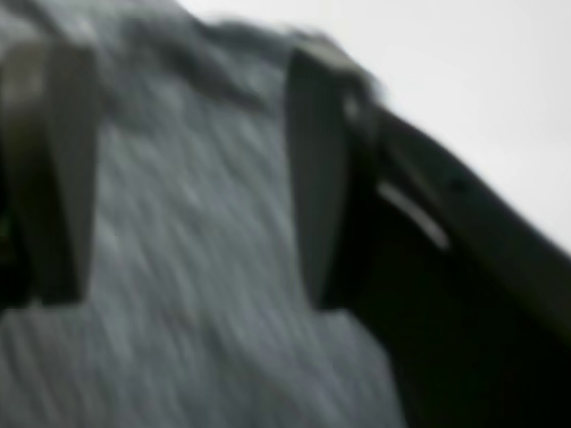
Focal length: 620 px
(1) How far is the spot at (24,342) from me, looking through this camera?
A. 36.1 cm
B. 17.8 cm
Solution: B
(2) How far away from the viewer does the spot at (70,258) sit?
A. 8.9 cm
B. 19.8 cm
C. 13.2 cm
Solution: A
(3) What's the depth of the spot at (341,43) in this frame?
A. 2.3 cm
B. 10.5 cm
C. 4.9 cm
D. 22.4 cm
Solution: D
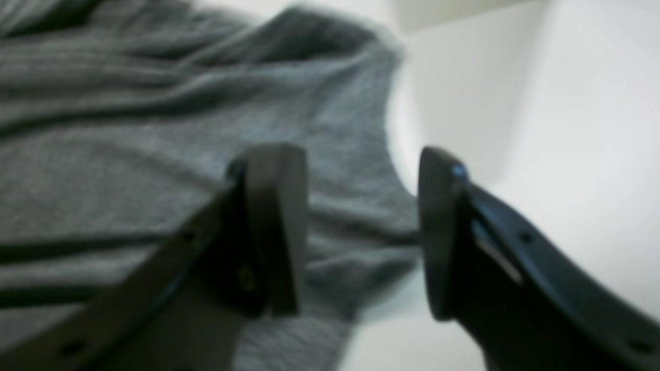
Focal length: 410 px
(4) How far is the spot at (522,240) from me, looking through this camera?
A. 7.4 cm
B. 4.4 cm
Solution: A
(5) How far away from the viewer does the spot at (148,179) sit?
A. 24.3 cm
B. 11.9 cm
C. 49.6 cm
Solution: A
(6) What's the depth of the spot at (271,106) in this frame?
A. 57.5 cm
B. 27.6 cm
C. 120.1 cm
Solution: B
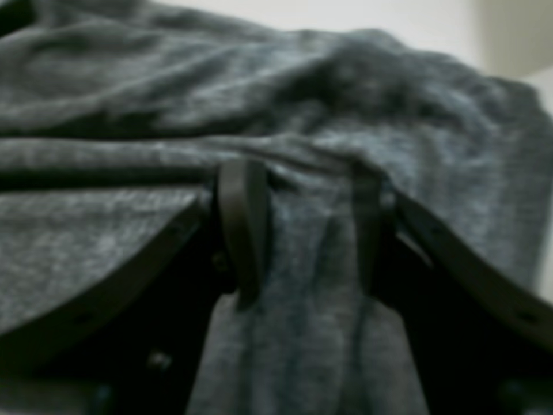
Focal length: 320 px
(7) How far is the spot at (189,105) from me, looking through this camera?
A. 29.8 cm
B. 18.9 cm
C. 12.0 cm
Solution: C
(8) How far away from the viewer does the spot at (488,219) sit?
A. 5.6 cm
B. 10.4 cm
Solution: B
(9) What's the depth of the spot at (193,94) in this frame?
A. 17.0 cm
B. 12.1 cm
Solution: B
